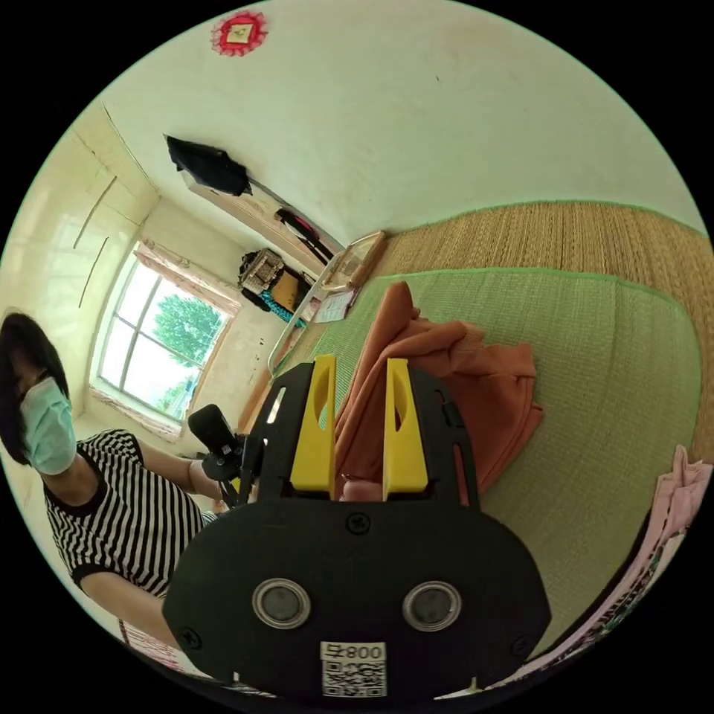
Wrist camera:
**Question:** how far away is point (252,378) from the camera in this shot
Use centimetres. Just the number.
**Answer:** 318.7

**Question:** how far away is point (444,230) from the camera in this shot
Use centimetres. Just the number.
**Answer:** 60.2

**Question:** how far away is point (364,254) from the camera in this shot
Use centimetres. Just the number.
**Answer:** 89.0

**Question:** how far away is point (484,445) from the camera in this shot
Use centimetres. Just the number.
**Answer:** 24.7

**Question:** how far away is point (355,223) from the camera in this shot
Use centimetres. Just the number.
**Answer:** 96.1

